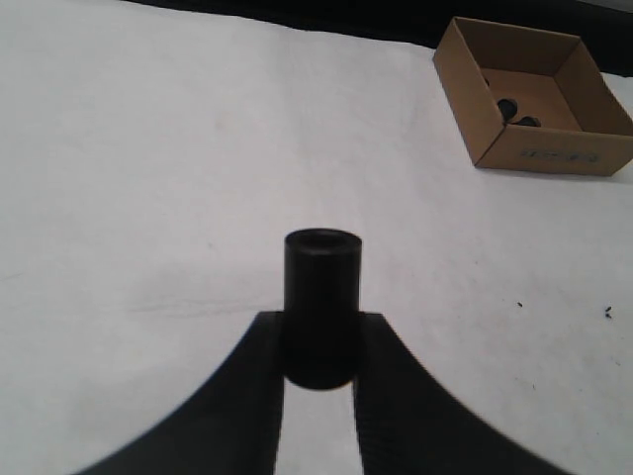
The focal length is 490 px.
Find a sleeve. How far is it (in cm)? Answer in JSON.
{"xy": [322, 288], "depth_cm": 10.8}
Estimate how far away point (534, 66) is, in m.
0.52
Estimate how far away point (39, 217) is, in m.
0.30
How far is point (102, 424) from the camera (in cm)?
24.4
